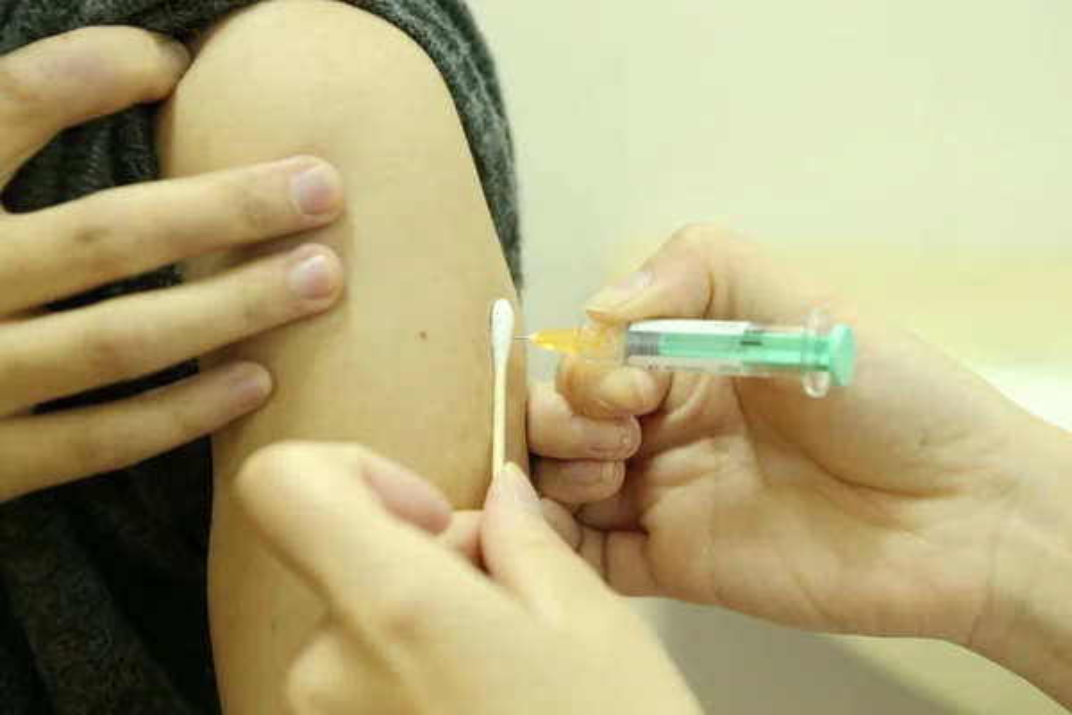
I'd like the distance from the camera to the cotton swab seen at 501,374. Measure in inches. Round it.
roughly 19 in
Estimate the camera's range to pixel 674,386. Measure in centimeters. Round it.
roughly 56 cm
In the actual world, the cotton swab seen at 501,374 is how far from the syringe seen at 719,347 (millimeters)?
roughly 68 mm
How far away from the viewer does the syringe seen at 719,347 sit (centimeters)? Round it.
roughly 46 cm
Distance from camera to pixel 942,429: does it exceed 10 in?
yep
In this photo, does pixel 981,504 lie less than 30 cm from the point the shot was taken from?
nope
